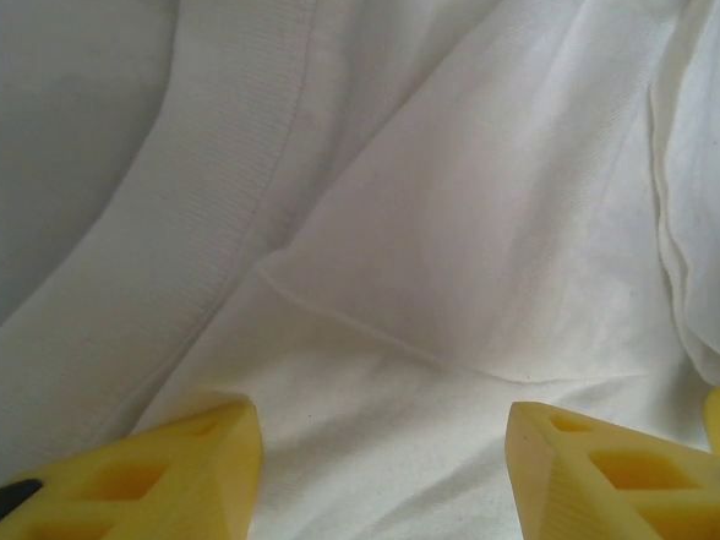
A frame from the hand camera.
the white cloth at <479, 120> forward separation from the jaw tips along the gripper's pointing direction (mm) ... 38
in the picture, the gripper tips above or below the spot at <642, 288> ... below
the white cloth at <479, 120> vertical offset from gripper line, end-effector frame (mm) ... up 51
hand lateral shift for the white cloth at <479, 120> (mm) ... right 21
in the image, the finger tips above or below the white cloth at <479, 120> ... below
